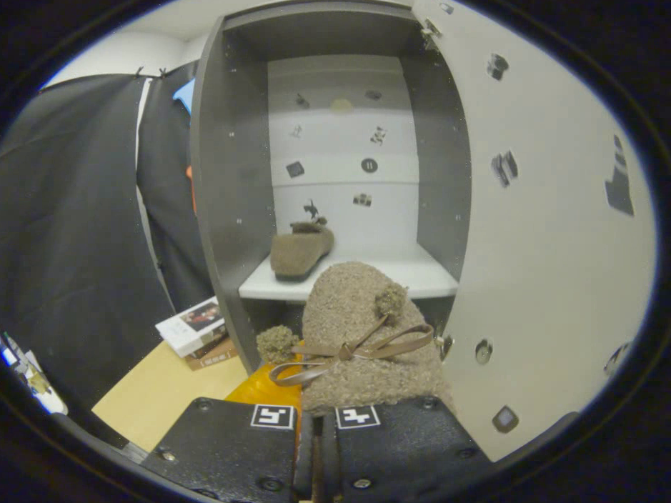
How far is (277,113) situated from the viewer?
0.47 metres

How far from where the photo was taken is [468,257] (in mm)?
305

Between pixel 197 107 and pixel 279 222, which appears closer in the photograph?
pixel 197 107

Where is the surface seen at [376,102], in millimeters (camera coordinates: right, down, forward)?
(113, -418, 458)

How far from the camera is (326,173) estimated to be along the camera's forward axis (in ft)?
1.71

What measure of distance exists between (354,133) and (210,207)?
39.0 centimetres

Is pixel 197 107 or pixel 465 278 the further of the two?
pixel 465 278

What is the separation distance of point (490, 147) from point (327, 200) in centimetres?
39.4

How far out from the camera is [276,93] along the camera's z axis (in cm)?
45.0

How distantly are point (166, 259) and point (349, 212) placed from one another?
0.92 metres

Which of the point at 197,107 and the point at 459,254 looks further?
the point at 459,254

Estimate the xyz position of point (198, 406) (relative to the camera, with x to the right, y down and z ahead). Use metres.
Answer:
(-0.047, 0.064, 0.055)

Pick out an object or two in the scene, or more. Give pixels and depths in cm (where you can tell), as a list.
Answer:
- light wooden counter [162,402]
- tall dark grey shoe cabinet [226,185]: 32.3 cm

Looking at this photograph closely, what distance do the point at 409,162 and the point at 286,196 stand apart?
12.27 inches

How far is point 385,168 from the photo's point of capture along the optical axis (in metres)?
0.51

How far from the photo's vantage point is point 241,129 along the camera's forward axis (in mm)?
347

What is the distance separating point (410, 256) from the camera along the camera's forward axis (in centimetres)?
47.9

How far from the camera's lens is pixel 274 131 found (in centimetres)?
48.8
